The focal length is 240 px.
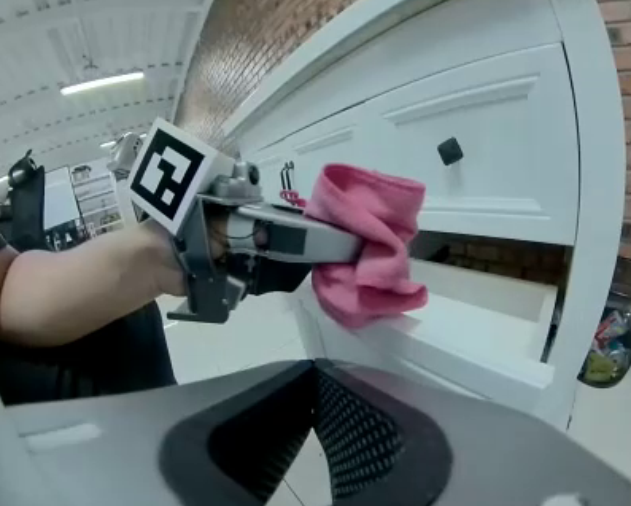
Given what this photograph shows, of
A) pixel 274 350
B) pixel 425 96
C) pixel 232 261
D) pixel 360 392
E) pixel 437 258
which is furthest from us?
pixel 274 350

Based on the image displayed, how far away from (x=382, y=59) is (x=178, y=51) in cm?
446.3

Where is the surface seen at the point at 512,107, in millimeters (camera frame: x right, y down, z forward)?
(226, -165, 201)

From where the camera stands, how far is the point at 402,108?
313 mm

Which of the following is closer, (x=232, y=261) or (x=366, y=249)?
(x=366, y=249)

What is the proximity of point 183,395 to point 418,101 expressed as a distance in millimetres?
392

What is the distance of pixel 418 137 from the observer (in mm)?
315

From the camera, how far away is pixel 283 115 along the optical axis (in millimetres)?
565

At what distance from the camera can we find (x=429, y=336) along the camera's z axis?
0.159m

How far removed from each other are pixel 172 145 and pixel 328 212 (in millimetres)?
122

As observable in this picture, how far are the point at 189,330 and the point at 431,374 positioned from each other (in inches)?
45.09

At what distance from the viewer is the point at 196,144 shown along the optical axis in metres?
0.145

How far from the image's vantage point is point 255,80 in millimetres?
1486

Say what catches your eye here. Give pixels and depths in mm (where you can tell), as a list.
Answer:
- cloth (367, 245): 169 mm
- small bin (622, 309)

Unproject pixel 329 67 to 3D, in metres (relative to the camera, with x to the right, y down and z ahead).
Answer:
(0.028, -0.358, 0.392)

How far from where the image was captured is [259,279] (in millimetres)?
232

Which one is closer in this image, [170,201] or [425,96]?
[170,201]

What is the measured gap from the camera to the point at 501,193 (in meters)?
0.251
